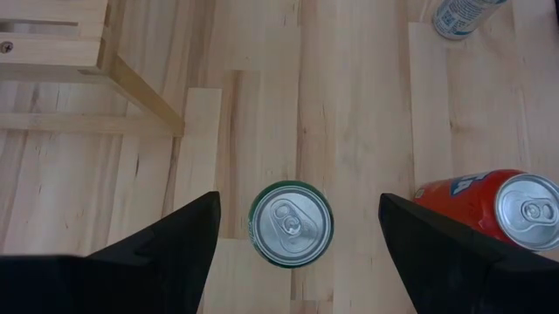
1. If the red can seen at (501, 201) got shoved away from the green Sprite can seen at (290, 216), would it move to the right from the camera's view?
Yes
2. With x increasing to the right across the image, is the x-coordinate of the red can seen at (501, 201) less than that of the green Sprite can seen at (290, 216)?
No
